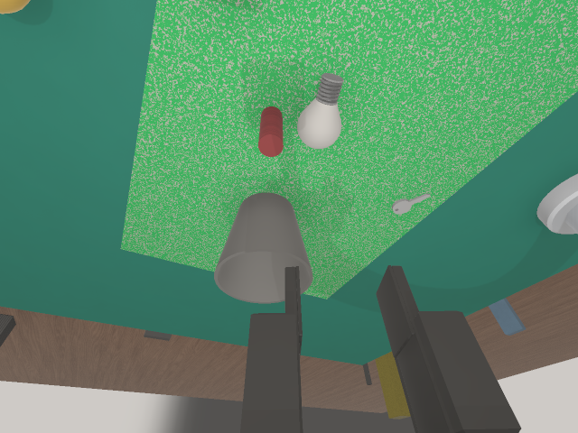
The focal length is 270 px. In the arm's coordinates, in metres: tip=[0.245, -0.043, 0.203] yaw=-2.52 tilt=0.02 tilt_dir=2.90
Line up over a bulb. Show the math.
Bulb: at (321, 115)
Spot straight below the gripper: (311, 131)
Error right in the picture: about 0.007 m
Error up in the picture: about 0.012 m
Picture right, in the arm's axes = (cos(yaw), sin(yaw)) = (cos(-2.52), sin(-2.52)) = (-0.813, -0.582)
Picture up, in the arm's axes = (-sin(yaw), cos(yaw)) = (0.582, -0.813)
Move = error right * picture right + error up * picture up = 0.007 * (-0.813, -0.582) + 0.012 * (0.582, -0.813) = (0.001, -0.014) m
Goal = tip + move = (0.245, -0.043) + (0.001, -0.014) = (0.246, -0.057) m
Length of the move = sqrt(0.001^2 + (-0.014)^2) = 0.014 m
Lined up before the move (within 0.02 m)? 0.014 < 0.02, so yes
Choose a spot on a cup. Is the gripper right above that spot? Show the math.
Cup: at (263, 233)
Spot straight below the gripper: (311, 131)
Error right in the picture: about -0.040 m
Error up in the picture: about -0.077 m
Picture right, in the arm's axes = (cos(yaw), sin(yaw)) = (cos(-2.52), sin(-2.52)) = (-0.813, -0.582)
Picture up, in the arm's axes = (-sin(yaw), cos(yaw)) = (0.582, -0.813)
Move = error right * picture right + error up * picture up = -0.040 * (-0.813, -0.582) + (-0.077) * (0.582, -0.813) = (-0.012, 0.086) m
Goal = tip + move = (0.245, -0.043) + (-0.012, 0.086) = (0.233, 0.043) m
Length of the move = sqrt((-0.012)^2 + 0.086^2) = 0.087 m
Lined up (within 0.02 m)? 0.087 >= 0.02, so no
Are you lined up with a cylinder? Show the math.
Cylinder: at (271, 132)
Spot straight below the gripper: (311, 131)
Error right in the picture: about -0.030 m
Error up in the picture: about 0.006 m
Picture right, in the arm's axes = (cos(yaw), sin(yaw)) = (cos(-2.52), sin(-2.52)) = (-0.813, -0.582)
Picture up, in the arm's axes = (-sin(yaw), cos(yaw)) = (0.582, -0.813)
Move = error right * picture right + error up * picture up = -0.030 * (-0.813, -0.582) + 0.006 * (0.582, -0.813) = (0.028, 0.013) m
Goal = tip + move = (0.245, -0.043) + (0.028, 0.013) = (0.273, -0.030) m
Length of the move = sqrt(0.028^2 + 0.013^2) = 0.031 m
Lined up (within 0.02 m)? 0.031 >= 0.02, so no
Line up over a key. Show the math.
Key: at (407, 204)
Spot straight below the gripper: (311, 131)
Error right in the picture: about 0.119 m
Error up in the picture: about -0.104 m
Picture right, in the arm's axes = (cos(yaw), sin(yaw)) = (cos(-2.52), sin(-2.52)) = (-0.813, -0.582)
Picture up, in the arm's axes = (-sin(yaw), cos(yaw)) = (0.582, -0.813)
Move = error right * picture right + error up * picture up = 0.119 * (-0.813, -0.582) + (-0.104) * (0.582, -0.813) = (-0.157, 0.015) m
Goal = tip + move = (0.245, -0.043) + (-0.157, 0.015) = (0.088, -0.028) m
Length of the move = sqrt((-0.157)^2 + 0.015^2) = 0.158 m
Lined up before the move (within 0.02 m)? 0.158 >= 0.02, so no
